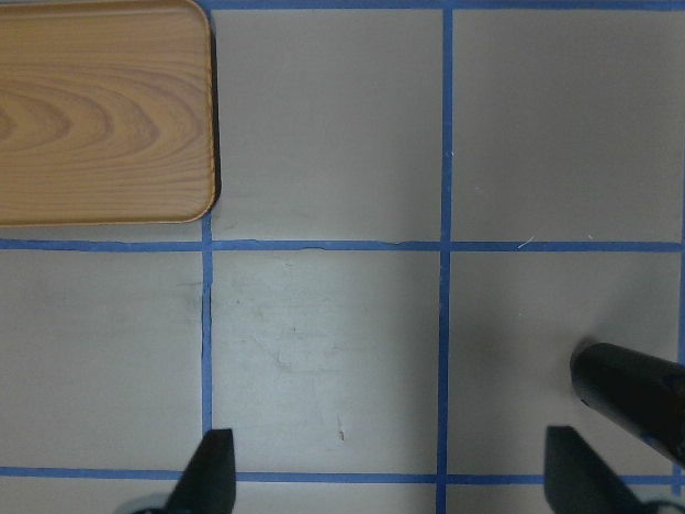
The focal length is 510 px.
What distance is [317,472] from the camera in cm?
52.6

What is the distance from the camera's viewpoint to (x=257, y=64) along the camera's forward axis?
1.665 ft

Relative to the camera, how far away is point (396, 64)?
50.4 cm

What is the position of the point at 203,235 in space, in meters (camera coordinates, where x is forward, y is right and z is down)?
(0.517, -0.141, -0.022)

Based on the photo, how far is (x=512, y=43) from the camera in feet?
1.64

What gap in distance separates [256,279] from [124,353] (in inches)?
6.16

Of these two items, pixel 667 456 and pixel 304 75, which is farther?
pixel 304 75

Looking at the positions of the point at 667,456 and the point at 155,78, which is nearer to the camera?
the point at 667,456

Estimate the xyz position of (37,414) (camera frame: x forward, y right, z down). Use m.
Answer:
(0.532, -0.317, 0.164)

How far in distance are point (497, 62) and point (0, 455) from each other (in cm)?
65.3

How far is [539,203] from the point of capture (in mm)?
507

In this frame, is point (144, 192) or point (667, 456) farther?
point (144, 192)

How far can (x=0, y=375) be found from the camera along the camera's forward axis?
53.1 centimetres

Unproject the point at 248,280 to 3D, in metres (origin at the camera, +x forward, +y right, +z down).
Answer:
(0.519, -0.096, 0.024)

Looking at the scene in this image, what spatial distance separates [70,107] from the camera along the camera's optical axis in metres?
0.51

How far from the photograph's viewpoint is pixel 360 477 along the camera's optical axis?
1.723 ft

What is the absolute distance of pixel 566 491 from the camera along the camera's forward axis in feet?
0.43

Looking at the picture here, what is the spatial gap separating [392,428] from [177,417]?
222 mm

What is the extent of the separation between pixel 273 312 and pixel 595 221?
1.107ft

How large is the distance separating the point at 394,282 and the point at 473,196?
0.12 meters

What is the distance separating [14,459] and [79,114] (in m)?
0.36
